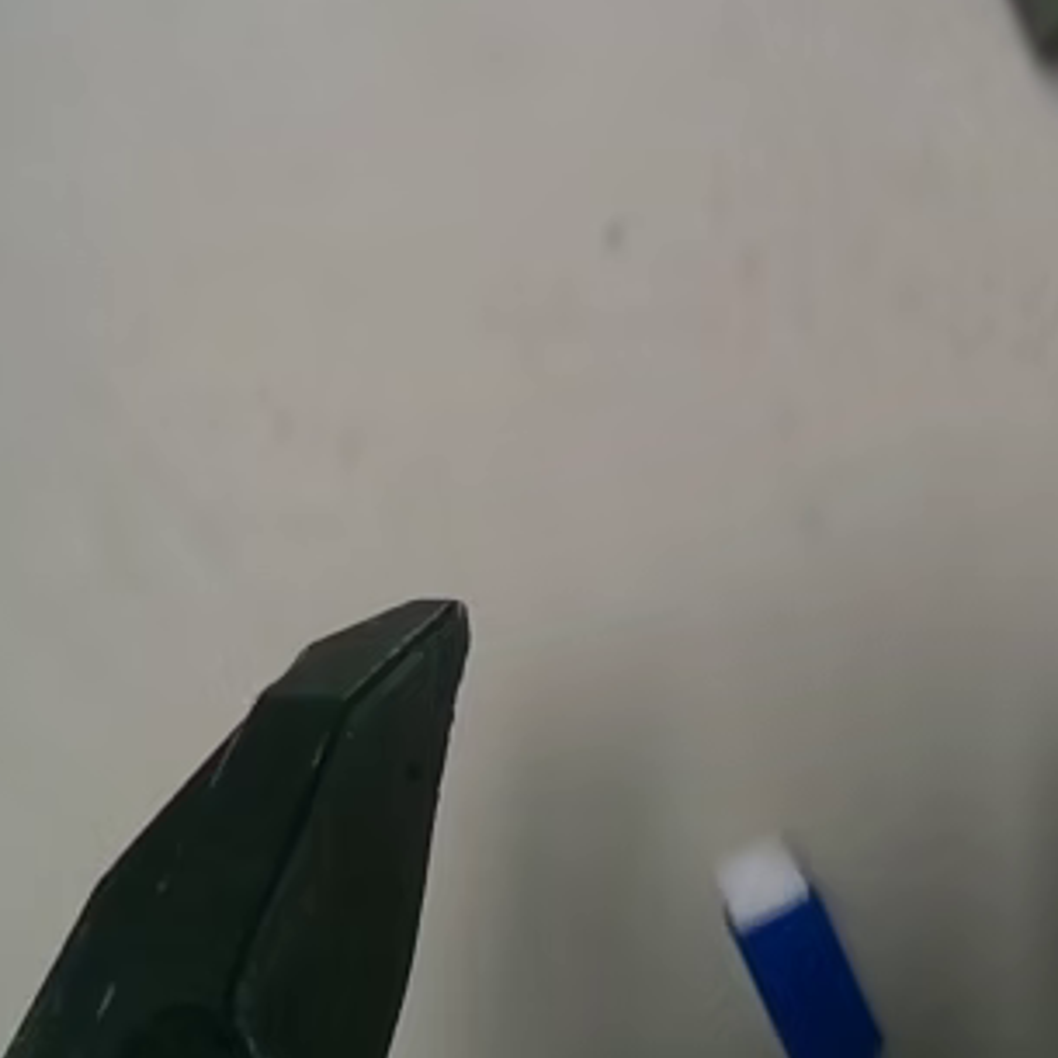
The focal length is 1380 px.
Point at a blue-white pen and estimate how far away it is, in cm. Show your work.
Location: (806, 1000)
Endpoints: (768, 1018), (859, 976)
Size in the image = √((859 − 768)² + (1018 − 976)²) = 100 px
True size ≈ 1.4 cm
Distance = focal length × true size / size in the image = 1380 × 1.4 / 100 = 19.3 cm
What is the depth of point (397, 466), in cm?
18.3
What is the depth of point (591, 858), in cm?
18.6
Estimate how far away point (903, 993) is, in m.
0.191
